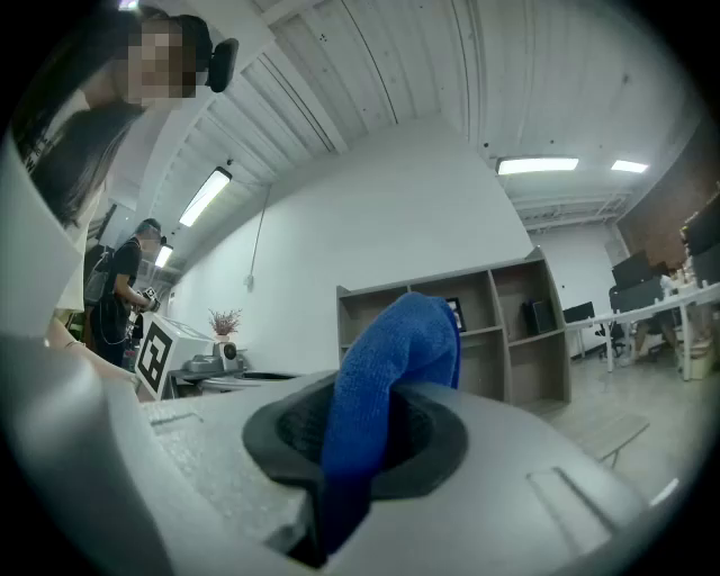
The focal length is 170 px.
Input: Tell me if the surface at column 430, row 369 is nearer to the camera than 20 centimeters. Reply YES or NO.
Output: YES
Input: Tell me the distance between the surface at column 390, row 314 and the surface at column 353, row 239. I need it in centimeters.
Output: 98.0 centimeters or so.
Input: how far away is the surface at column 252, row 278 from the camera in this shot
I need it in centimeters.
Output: Somewhere near 135.1 centimeters.
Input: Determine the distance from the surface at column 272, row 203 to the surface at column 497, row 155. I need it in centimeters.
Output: Estimated: 275.3 centimeters.
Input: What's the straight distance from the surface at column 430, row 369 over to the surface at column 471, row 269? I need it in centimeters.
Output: I'd say 60.5 centimeters.
